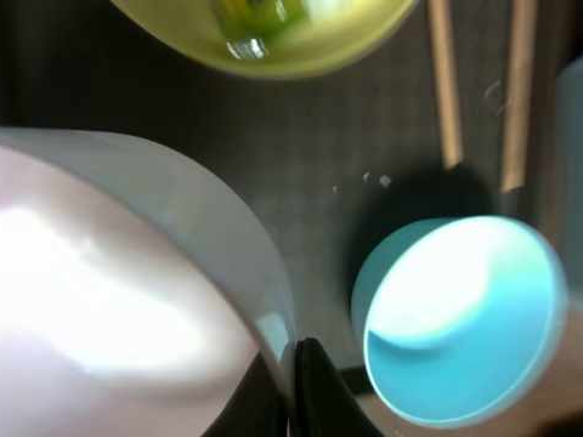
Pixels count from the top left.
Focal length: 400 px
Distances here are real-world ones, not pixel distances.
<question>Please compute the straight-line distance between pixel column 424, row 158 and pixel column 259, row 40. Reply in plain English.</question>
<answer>They're about 11.6 cm apart.</answer>
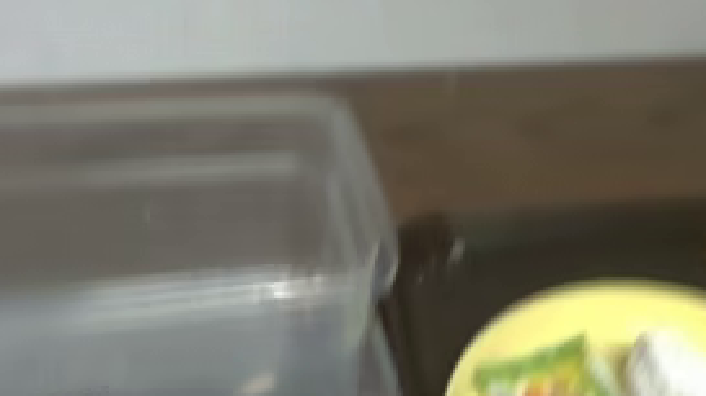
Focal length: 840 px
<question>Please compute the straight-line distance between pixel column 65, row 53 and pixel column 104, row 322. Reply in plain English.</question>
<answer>They're about 27.1 cm apart.</answer>
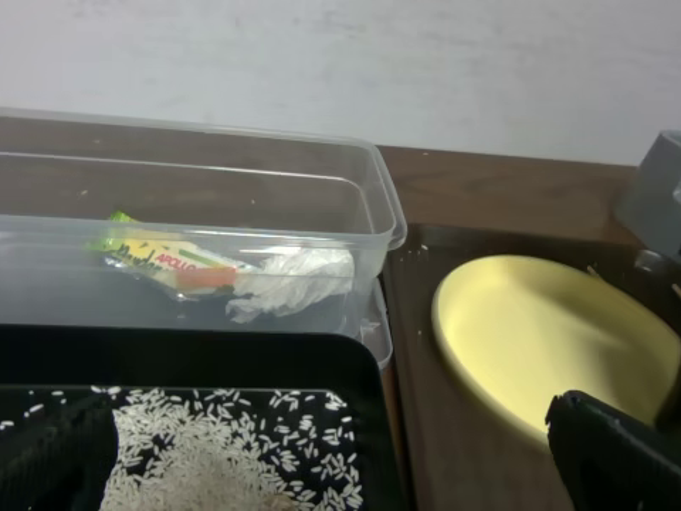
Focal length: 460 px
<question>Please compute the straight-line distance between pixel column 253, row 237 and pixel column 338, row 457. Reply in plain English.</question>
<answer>They're about 12.9 cm apart.</answer>
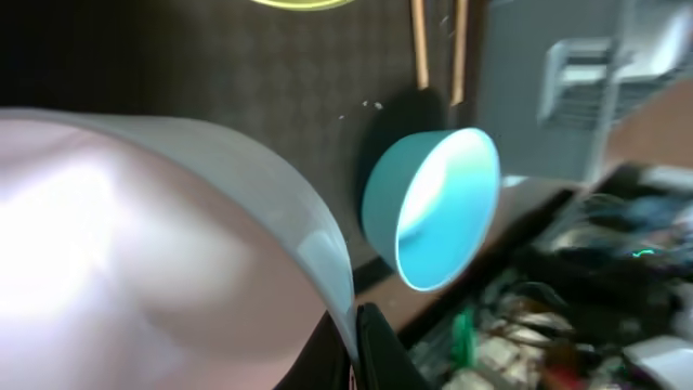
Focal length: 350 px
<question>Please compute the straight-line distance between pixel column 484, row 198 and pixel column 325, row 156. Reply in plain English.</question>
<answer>They're about 14.3 cm apart.</answer>
